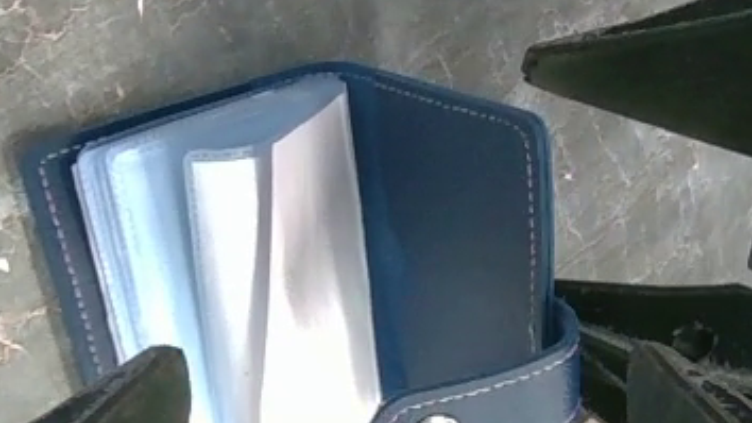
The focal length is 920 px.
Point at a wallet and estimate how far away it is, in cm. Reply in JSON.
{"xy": [459, 324], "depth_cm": 21.3}
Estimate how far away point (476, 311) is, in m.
0.207
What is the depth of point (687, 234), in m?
0.379
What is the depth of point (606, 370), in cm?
20.6
